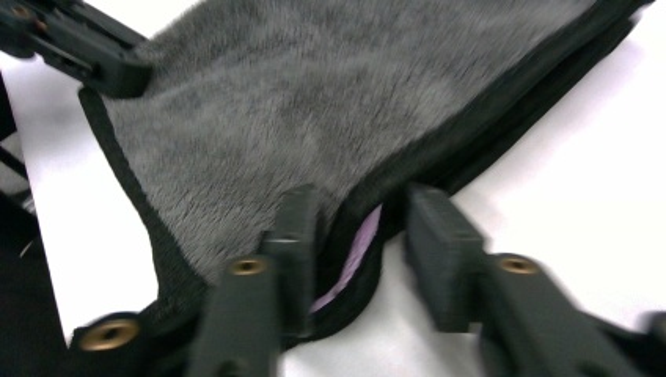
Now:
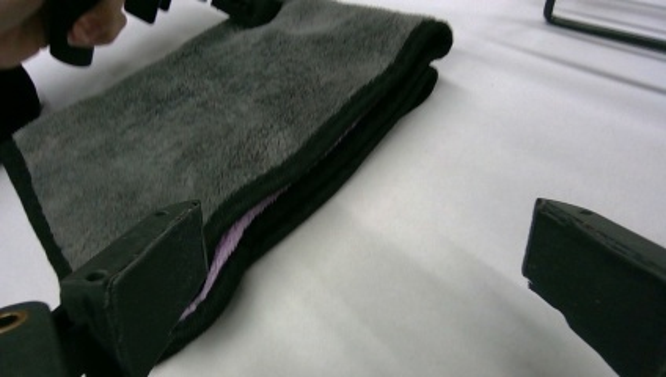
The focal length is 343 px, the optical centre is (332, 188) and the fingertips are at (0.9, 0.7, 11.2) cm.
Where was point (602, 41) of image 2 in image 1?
out of view
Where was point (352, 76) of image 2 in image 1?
[529, 18]
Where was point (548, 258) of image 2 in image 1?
out of view
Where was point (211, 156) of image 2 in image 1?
[342, 107]
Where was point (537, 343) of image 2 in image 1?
out of view
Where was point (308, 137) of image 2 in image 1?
[480, 90]
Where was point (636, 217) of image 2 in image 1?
out of view
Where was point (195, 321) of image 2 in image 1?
[328, 315]
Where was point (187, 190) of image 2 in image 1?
[309, 151]
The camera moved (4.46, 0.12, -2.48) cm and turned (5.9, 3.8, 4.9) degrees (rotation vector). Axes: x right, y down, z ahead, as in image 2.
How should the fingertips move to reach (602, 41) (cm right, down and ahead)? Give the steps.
Match in image 1: out of view, so can't triangulate
Depth by eye: about 16.8 cm
Right of the camera: about 13.4 cm
Down from the camera: about -7.3 cm
Offset = (right, down, depth) - fingertips = (13.4, -7.3, 16.8) - (0.9, 0.7, 11.2) = (12.5, -8.0, 5.6) cm
Between the fingers? no
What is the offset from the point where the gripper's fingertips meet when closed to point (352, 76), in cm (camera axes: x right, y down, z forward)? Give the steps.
Match in image 1: (529, 18)
Lens distortion: small
Without the rotation = (529, 18) rotated by (-5.9, -3.8, -4.9) degrees = (479, 51)
Disparity in x = 479 - 352 = 127 px
Pixels from centre = 479 - 332 = 147 px
Depth = (focal length * move right - pixels from centre * move ahead) / disparity = (343 * 4.46 - 147 * (-2.48)) / 127 = (1529.78 - (-364.56)) / 127 = 1894.34 / 127 = 14.9 cm
Right of the camera = (x - centre x) * depth / focal length = (352 - 332) * 14.9 / 343 = 0.9 cm
Down from the camera = (y - centre y) * depth / focal length = (76 - 188) * 14.9 / 343 = -4.9 cm
Offset = (right, down, depth) - fingertips = (0.9, -4.9, 14.9) - (0.9, 0.7, 11.2) = (0.0, -5.6, 3.7) cm
Between the fingers? no
